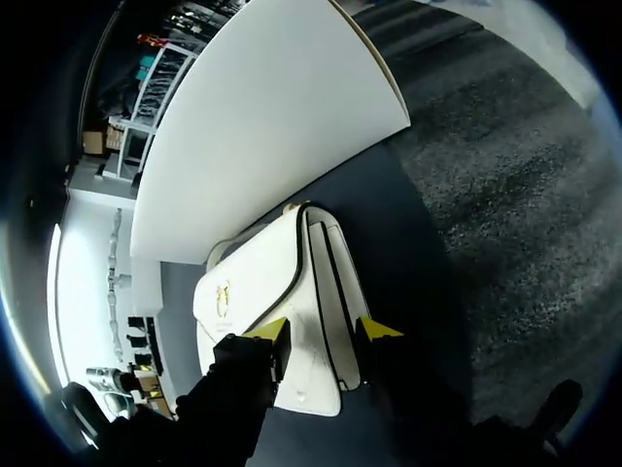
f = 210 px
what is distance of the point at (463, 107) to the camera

approximately 107 millimeters

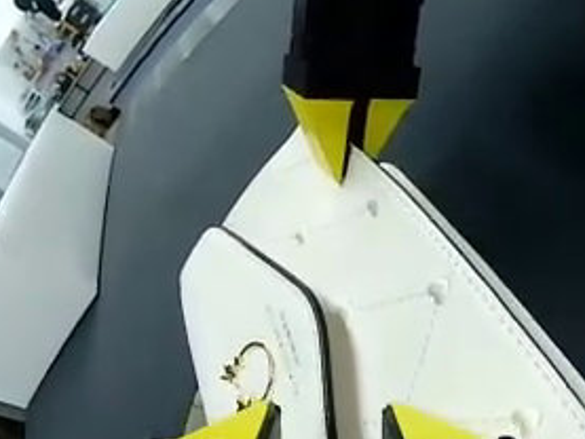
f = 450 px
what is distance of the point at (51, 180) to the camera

approximately 584 millimeters

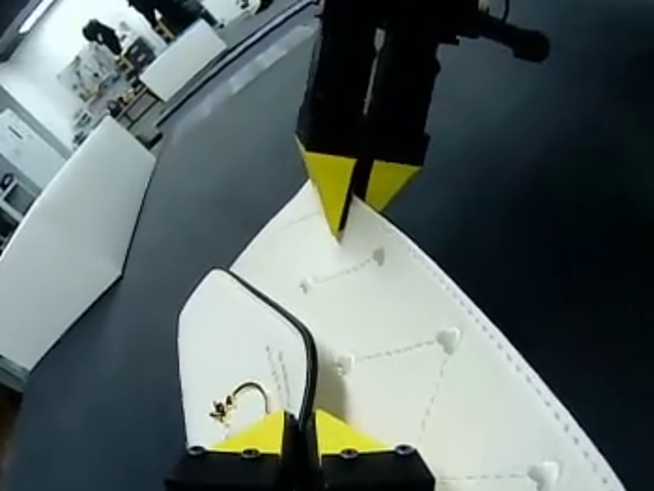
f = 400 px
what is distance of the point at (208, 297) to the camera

approximately 205 millimeters

